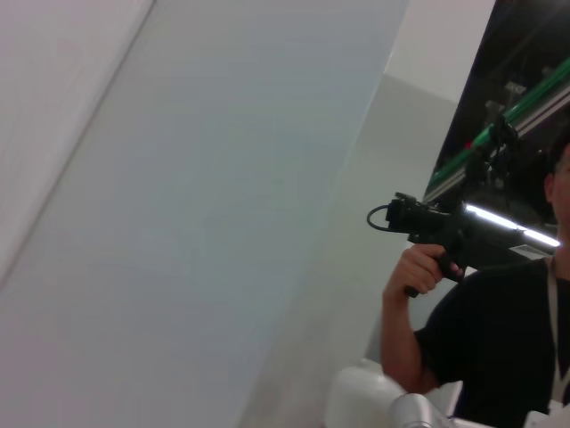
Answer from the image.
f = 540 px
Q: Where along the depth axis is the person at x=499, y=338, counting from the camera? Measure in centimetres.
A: 88.2
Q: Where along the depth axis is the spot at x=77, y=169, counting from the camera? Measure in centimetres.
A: 76.6
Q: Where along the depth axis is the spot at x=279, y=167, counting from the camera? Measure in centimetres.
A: 79.1
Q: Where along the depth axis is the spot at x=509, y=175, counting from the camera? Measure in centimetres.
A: 101.2
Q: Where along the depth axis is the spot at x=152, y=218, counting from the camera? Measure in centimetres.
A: 76.9
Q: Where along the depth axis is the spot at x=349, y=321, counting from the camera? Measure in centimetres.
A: 133.8
